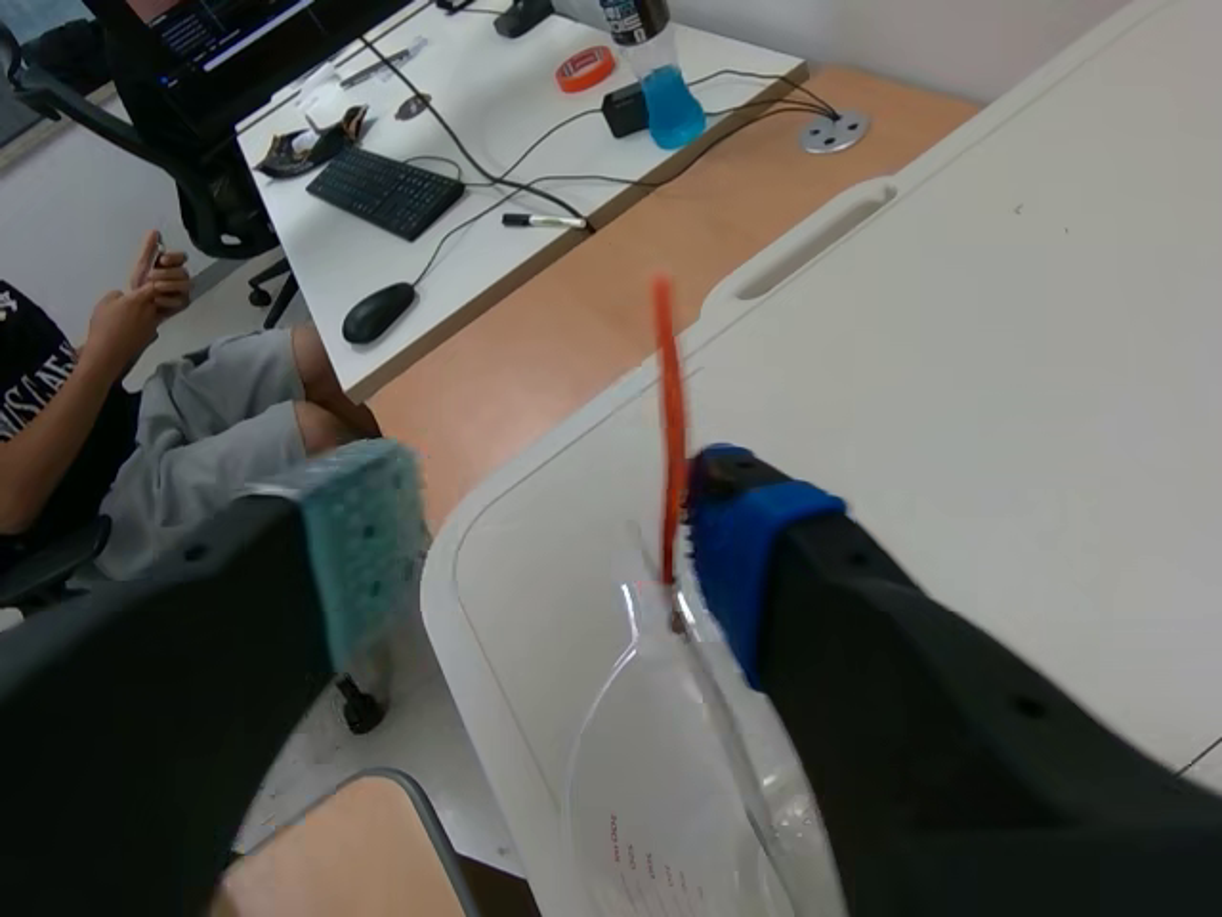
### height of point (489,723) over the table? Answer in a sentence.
Measured up from the table, point (489,723) is at 0 millimeters.

